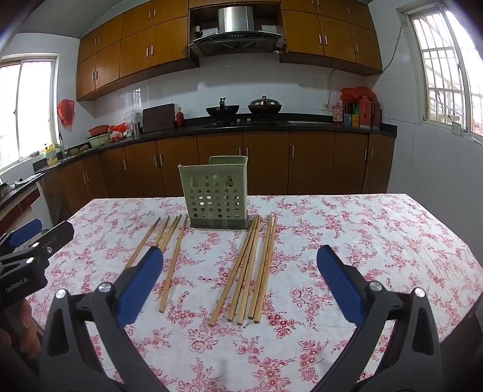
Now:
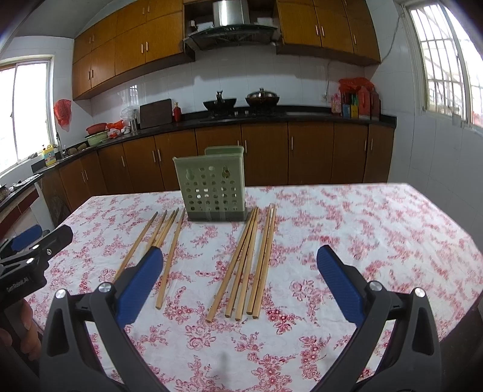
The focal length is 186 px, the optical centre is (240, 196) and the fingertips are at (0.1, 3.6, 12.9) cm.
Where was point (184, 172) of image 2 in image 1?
[188, 180]
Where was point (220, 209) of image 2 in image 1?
[223, 216]
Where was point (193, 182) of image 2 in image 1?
[197, 189]
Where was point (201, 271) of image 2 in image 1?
[203, 277]
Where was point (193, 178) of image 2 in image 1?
[197, 185]
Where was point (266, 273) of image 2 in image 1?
[266, 280]
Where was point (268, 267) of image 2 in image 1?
[269, 274]
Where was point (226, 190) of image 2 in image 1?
[229, 198]
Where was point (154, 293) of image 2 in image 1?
[157, 297]
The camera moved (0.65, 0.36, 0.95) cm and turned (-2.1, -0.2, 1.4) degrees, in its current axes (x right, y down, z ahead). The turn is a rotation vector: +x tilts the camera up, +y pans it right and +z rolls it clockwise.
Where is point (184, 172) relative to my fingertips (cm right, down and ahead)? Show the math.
In image 1: (188, 180)
Lens distortion: small
With the camera's turn undone = (188, 180) rotated by (2.1, 0.2, -1.4) degrees = (188, 174)
Shift in x = 188 - 184 = 4 px, too small to triangulate
Depth ≈ 34.5 cm
Right of the camera ≈ -10.8 cm
Down from the camera ≈ -4.7 cm
Offset = (right, down, depth) - fingertips = (-10.8, -4.7, 34.5) - (0.1, 3.6, 12.9) = (-10.9, -8.3, 21.6) cm
Between the fingers? no
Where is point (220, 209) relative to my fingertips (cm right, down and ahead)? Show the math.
In image 1: (223, 216)
Lens distortion: small
With the camera's turn undone = (223, 216) rotated by (2.1, 0.2, -1.4) degrees = (224, 210)
Shift in x = 224 - 220 = 4 px, too small to triangulate
Depth ≈ 38.1 cm
Right of the camera ≈ -4.2 cm
Down from the camera ≈ 2.5 cm
Offset = (right, down, depth) - fingertips = (-4.2, 2.5, 38.1) - (0.1, 3.6, 12.9) = (-4.3, -1.1, 25.2) cm
Between the fingers? no
